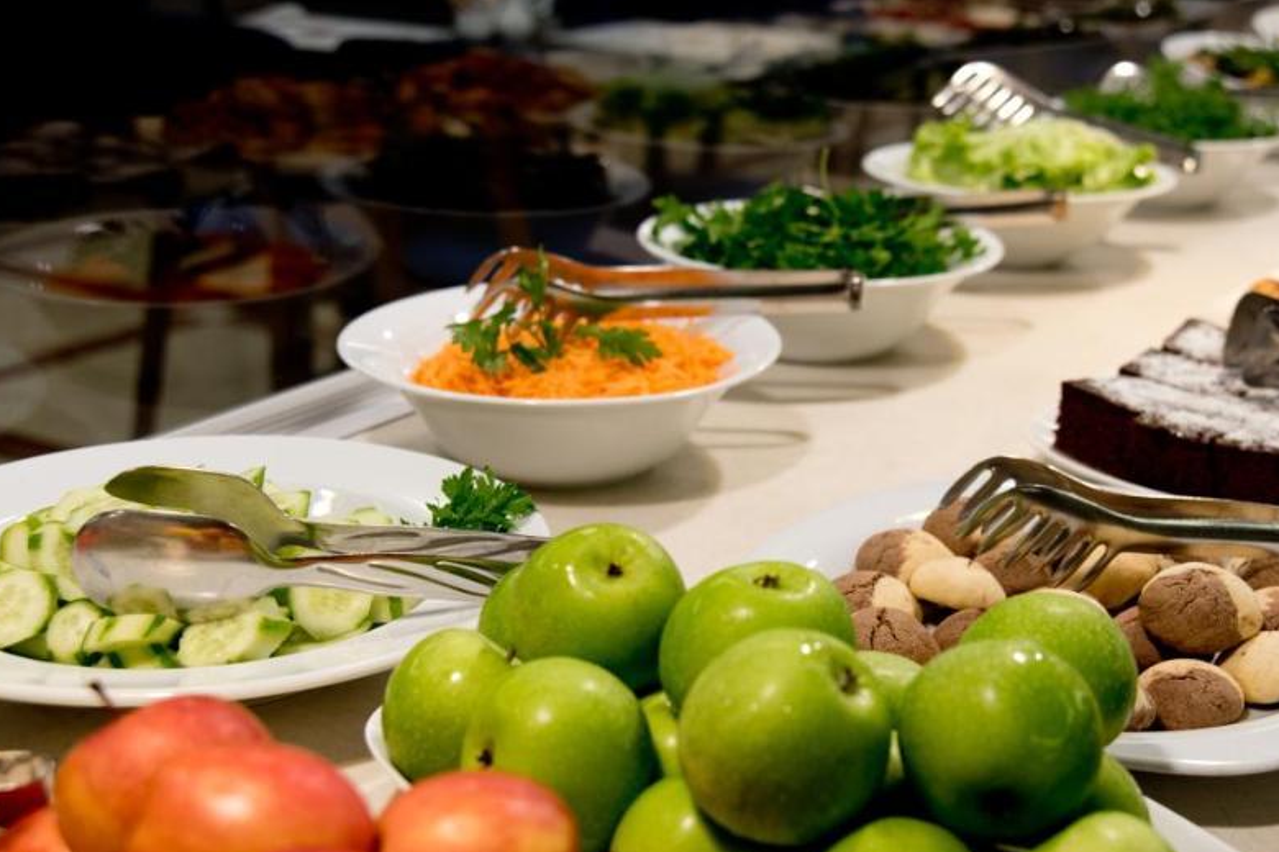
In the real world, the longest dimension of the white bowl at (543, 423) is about 8.7 inches.
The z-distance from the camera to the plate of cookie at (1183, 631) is 44.2 inches.
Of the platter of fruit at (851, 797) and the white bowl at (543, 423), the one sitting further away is the white bowl.
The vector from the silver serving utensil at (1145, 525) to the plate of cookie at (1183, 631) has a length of 2.4 inches.
